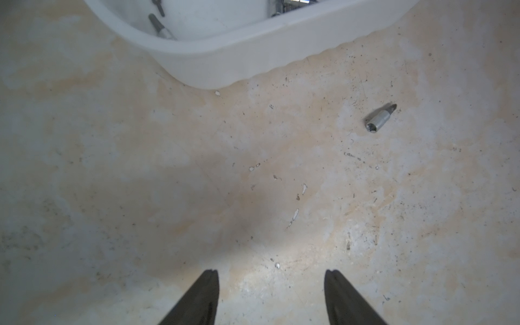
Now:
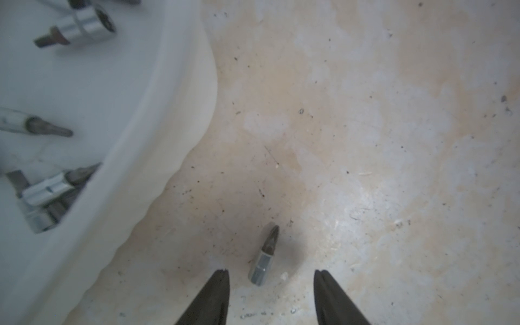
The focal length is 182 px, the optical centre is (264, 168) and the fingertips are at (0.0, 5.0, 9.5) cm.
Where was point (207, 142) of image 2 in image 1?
[376, 37]
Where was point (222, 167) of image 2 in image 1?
[378, 56]
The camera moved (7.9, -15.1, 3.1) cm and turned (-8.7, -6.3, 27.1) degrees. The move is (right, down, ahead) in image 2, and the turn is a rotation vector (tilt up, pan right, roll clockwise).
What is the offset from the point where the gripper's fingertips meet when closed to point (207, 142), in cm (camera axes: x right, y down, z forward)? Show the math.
Match in image 1: (376, 37)
Lens distortion: small
Corrected for the turn = (376, 37) rotated by (8.7, 6.3, -27.1) degrees = (328, -74)
Disparity in y = -74 - 142 = -216 px
Pixels from centre = -74 - 168 = -242 px
Depth = (focal length * move down - pixels from centre * move ahead) / disparity = (182 * (-15.1) - (-242) * 3.1) / (-216) = (-2748.2 - (-750.2)) / (-216) = -1998 / (-216) = 9.2 cm
Right of the camera = (x - centre x) * depth / focal length = (207 - 264) * 9.2 / 182 = -2.9 cm
Down from the camera = (y - centre y) * depth / focal length = (142 - 168) * 9.2 / 182 = -1.3 cm
Offset = (right, down, depth) - fingertips = (-2.9, -1.3, 9.2) - (0.0, 5.0, 9.5) = (-2.9, -6.3, -0.3) cm
Would closing now pinch that exact spot? no
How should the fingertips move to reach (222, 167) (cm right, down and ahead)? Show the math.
Match in image 1: (378, 56)
Lens distortion: small
Corrected for the turn = (378, 56) rotated by (8.7, 6.3, -27.1) degrees = (339, -52)
Disparity in y = -52 - 167 = -219 px
Pixels from centre = -52 - 168 = -220 px
Depth = (focal length * move down - pixels from centre * move ahead) / disparity = (182 * (-15.1) - (-220) * 3.1) / (-219) = (-2748.2 - (-682)) / (-219) = -2066.2 / (-219) = 9.4 cm
Right of the camera = (x - centre x) * depth / focal length = (222 - 264) * 9.4 / 182 = -2.2 cm
Down from the camera = (y - centre y) * depth / focal length = (167 - 168) * 9.4 / 182 = -0.1 cm
Offset = (right, down, depth) - fingertips = (-2.2, -0.1, 9.4) - (0.0, 5.0, 9.5) = (-2.2, -5.1, -0.1) cm
Would closing now pinch that exact spot? no
